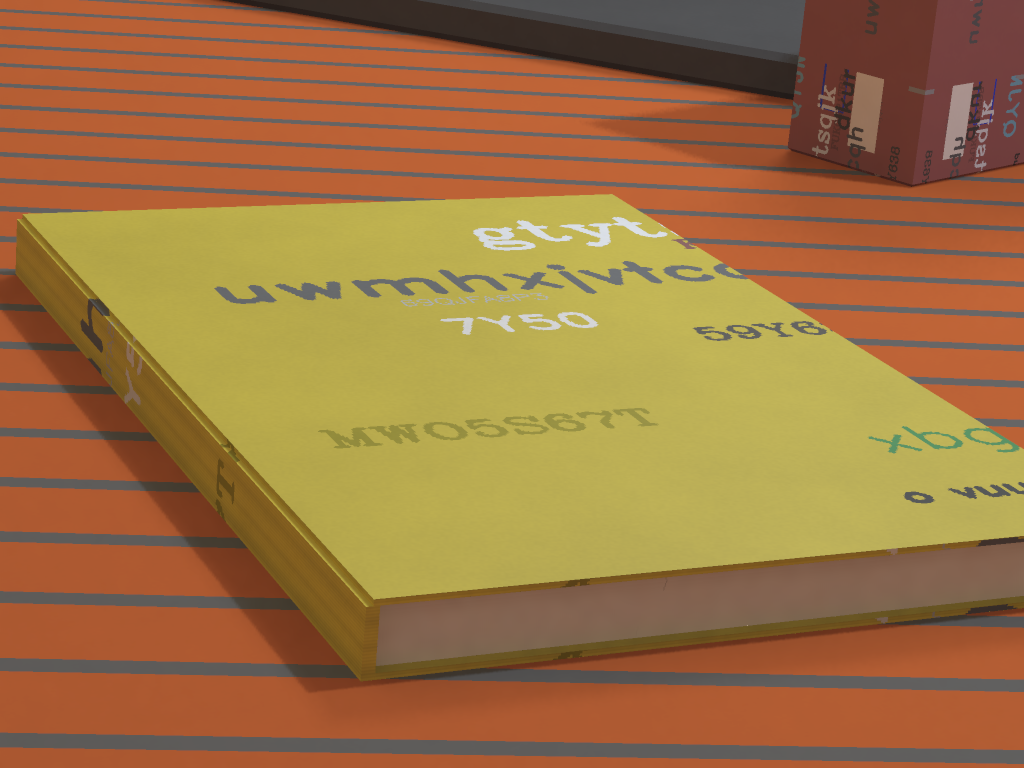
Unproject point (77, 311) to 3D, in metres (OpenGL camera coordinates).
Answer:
(-0.076, 0.013, -0.480)

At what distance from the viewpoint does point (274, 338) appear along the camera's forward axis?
458mm

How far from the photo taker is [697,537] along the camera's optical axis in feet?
1.277

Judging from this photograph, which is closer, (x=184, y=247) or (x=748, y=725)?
(x=748, y=725)

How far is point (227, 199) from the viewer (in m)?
0.581

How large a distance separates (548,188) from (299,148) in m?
0.060

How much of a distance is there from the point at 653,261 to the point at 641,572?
154mm

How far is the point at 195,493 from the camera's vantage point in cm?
42.1

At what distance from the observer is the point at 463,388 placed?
0.442 meters

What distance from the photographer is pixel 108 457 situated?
1.417 ft

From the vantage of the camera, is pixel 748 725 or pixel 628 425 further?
pixel 628 425

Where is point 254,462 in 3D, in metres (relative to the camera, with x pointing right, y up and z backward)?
(-0.038, -0.012, -0.402)

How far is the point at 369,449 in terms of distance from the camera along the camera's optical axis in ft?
1.351

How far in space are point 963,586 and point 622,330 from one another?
9.8 centimetres

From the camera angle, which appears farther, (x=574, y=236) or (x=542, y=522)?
(x=574, y=236)

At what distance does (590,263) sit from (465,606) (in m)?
0.159

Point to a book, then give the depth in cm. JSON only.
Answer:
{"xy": [528, 428], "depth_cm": 42.7}

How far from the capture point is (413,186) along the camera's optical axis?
0.604m
